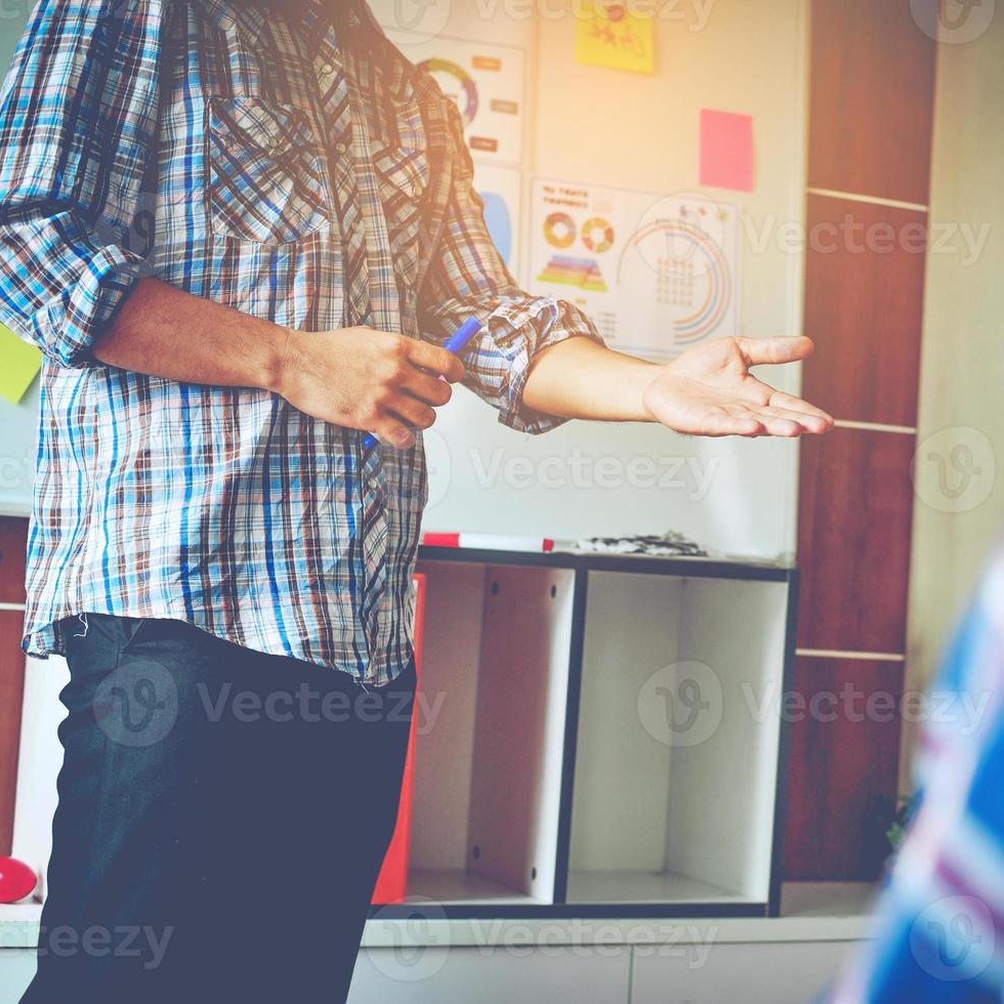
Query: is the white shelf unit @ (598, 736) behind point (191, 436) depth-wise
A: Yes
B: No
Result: A
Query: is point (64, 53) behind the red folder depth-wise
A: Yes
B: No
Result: B
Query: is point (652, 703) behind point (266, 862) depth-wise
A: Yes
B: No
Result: A
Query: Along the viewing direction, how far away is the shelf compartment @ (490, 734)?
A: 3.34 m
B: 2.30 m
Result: B
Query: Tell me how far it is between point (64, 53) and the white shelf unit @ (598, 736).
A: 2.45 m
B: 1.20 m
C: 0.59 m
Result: B
